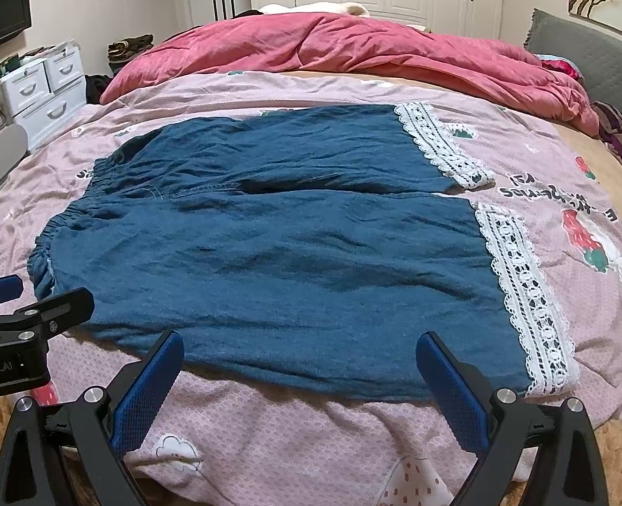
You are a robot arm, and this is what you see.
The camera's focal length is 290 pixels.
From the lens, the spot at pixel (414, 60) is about 64.4 centimeters away.
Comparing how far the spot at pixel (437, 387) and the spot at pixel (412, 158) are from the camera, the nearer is the spot at pixel (437, 387).
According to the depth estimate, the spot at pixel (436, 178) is 30.6 centimeters from the camera.
